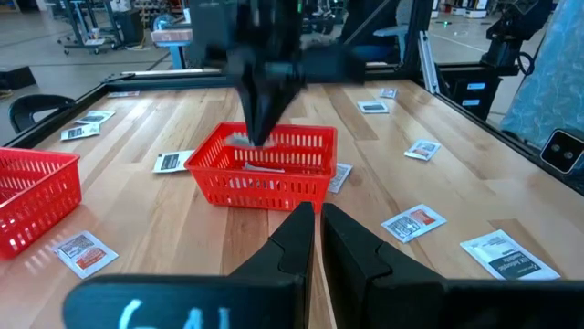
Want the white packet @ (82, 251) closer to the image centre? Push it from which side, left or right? Left
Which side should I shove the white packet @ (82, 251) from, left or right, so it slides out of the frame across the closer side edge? Right
